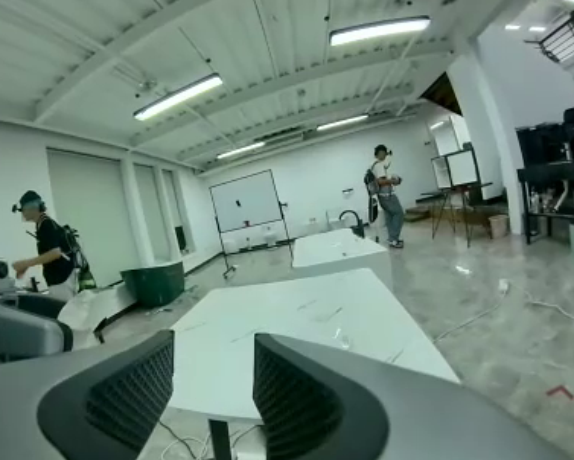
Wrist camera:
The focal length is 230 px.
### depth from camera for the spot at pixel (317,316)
67.7 centimetres

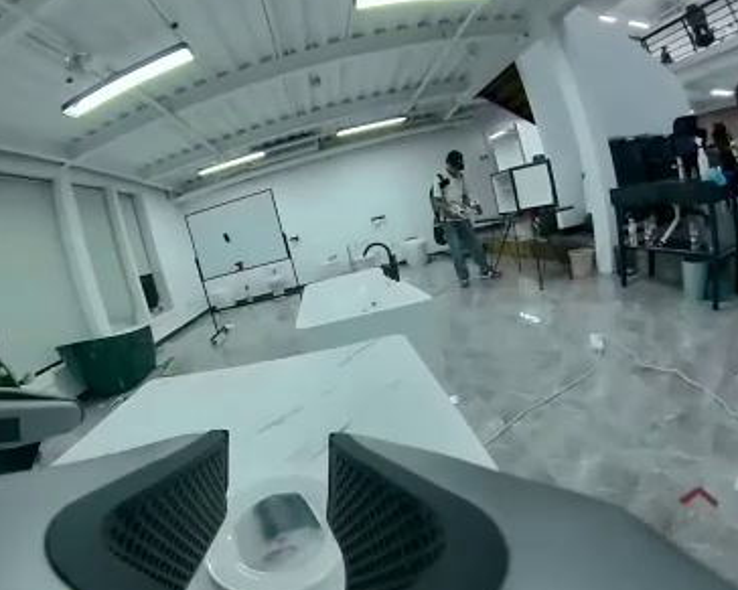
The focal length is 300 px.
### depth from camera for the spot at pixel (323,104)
424.4 centimetres

